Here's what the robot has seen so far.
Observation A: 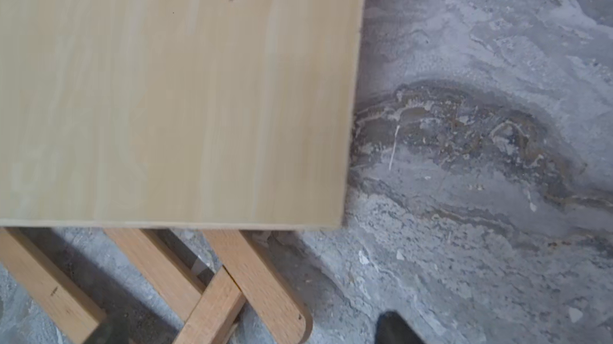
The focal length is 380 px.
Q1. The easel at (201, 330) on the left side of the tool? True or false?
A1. true

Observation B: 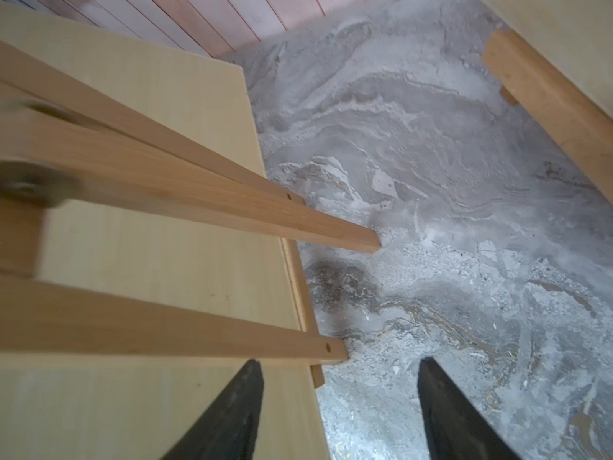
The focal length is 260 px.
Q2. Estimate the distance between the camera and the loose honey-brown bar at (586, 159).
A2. 15.0 centimetres or so.

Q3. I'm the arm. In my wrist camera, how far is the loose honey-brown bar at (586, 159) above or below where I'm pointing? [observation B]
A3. Shift 5.3 centimetres up to line up.

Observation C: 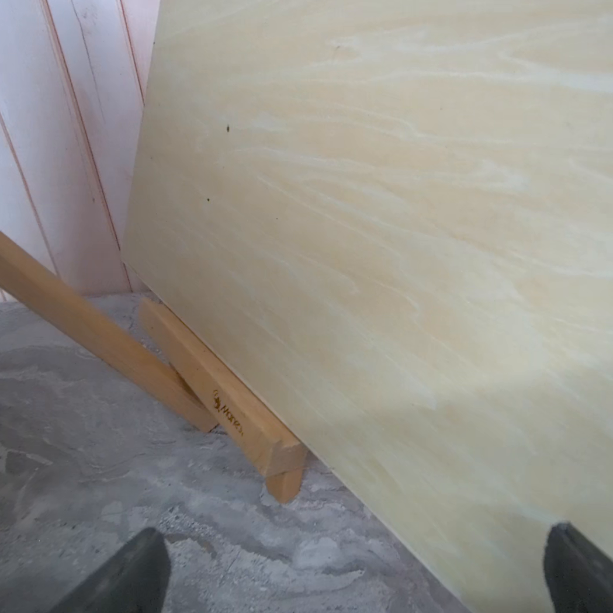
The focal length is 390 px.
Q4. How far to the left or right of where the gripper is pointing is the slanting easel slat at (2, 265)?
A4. Around 17.2 centimetres left.

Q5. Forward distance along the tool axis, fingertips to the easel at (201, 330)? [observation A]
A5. 7.1 centimetres more.

